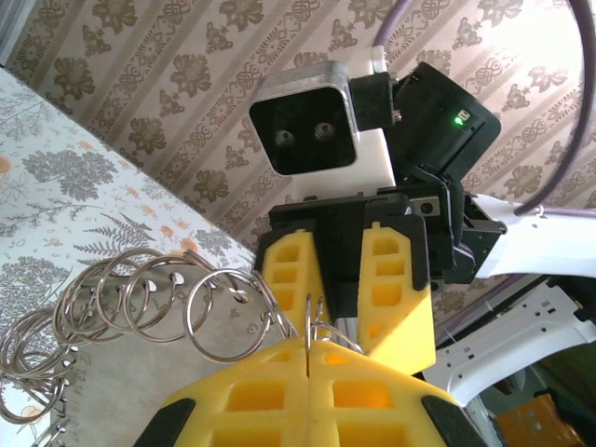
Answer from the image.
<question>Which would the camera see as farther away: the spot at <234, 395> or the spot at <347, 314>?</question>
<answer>The spot at <347, 314>.</answer>
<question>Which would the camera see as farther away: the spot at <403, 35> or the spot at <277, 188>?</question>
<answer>The spot at <277, 188>.</answer>
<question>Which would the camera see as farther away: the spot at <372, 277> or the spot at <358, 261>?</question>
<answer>The spot at <358, 261>.</answer>
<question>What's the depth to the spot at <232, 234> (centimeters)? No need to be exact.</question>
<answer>74 centimetres.</answer>
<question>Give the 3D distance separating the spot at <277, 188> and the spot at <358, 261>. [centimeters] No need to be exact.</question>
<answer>51 centimetres.</answer>
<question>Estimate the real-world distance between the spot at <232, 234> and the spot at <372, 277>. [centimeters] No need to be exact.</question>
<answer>62 centimetres.</answer>
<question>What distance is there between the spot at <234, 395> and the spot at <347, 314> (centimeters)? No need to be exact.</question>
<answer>13 centimetres.</answer>
